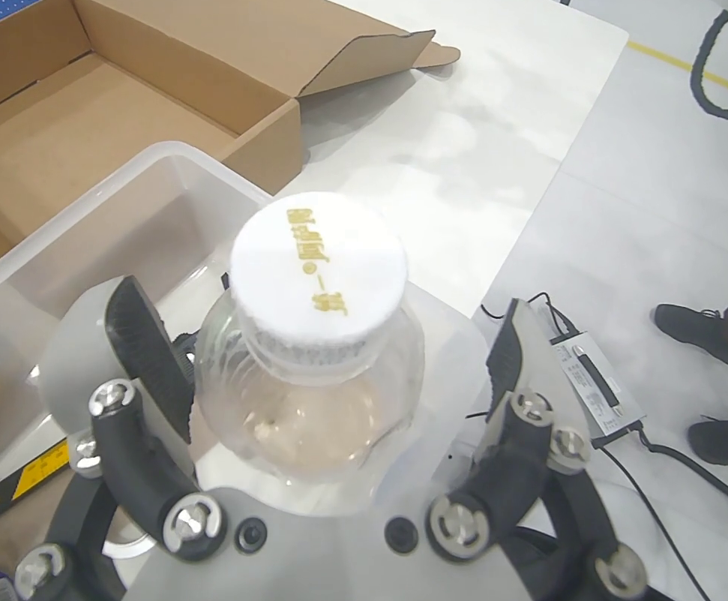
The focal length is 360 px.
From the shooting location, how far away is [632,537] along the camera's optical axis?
1.857ft

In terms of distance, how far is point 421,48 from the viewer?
1.187ft

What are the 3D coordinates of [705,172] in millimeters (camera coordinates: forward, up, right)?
(1507, 533, 1425)

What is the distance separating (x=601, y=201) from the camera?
4.470 ft

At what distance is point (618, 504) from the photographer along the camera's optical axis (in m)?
0.593

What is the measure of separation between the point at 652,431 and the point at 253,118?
1209mm

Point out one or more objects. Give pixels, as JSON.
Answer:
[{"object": "white-capped bottle", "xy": [319, 267]}]

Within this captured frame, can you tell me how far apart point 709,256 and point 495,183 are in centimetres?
145.9

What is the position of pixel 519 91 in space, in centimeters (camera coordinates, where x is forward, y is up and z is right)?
(39.4, 23.0, 17.2)

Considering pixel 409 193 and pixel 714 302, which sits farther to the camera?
pixel 714 302

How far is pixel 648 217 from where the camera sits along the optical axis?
1.349 m

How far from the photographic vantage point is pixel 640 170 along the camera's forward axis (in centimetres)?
146.4

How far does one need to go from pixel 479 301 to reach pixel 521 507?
211 millimetres

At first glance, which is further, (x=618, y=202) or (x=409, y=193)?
(x=618, y=202)

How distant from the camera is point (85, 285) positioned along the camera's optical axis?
17.5 centimetres

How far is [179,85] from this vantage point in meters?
0.317

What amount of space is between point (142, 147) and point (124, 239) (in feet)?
0.569

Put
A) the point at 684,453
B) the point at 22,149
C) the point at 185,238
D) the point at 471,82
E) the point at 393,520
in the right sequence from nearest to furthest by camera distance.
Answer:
1. the point at 393,520
2. the point at 185,238
3. the point at 22,149
4. the point at 471,82
5. the point at 684,453
